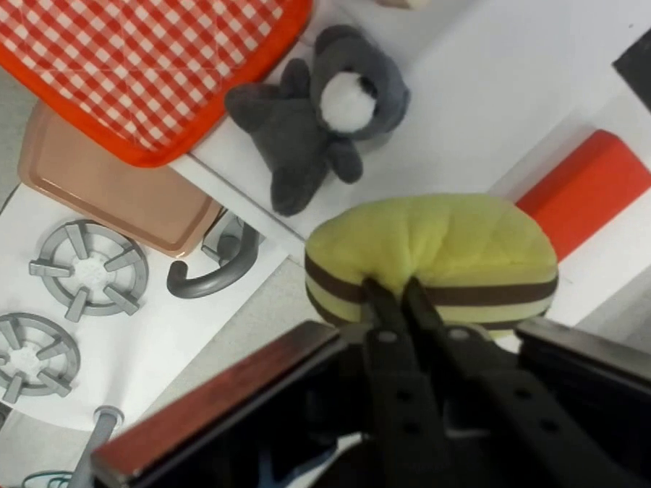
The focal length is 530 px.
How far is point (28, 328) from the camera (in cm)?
68.9
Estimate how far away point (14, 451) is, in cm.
140.8
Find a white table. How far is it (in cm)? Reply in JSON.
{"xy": [471, 109], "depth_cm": 21.7}
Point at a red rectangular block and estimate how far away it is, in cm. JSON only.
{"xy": [587, 195], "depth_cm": 21.9}
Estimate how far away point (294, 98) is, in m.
0.191
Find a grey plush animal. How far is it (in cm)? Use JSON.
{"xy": [293, 141], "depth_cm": 18.8}
